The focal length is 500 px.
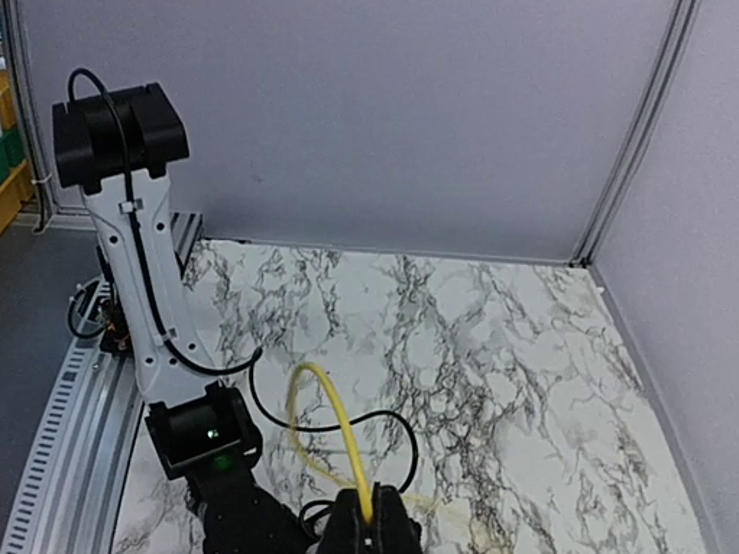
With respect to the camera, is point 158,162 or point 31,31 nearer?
point 158,162

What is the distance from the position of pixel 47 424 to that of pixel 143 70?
0.53m

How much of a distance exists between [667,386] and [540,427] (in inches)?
9.42

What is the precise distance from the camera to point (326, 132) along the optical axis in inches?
30.09

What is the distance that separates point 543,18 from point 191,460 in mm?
719

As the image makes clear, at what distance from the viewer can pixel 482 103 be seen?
737mm

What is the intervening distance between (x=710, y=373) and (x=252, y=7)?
0.82 m

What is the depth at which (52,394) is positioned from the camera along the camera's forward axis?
0.53m

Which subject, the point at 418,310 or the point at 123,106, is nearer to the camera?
the point at 123,106

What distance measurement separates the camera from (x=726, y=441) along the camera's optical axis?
0.52 meters

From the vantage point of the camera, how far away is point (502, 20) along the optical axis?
0.65 meters

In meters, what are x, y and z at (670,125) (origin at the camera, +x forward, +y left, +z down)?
(0.685, -0.490, -0.242)

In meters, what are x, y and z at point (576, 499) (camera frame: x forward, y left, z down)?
(0.532, -0.251, 0.272)

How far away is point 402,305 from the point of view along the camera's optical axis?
2.439ft

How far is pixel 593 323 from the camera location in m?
0.77

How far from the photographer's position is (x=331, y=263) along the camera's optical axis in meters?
0.79

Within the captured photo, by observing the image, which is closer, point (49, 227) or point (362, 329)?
point (362, 329)
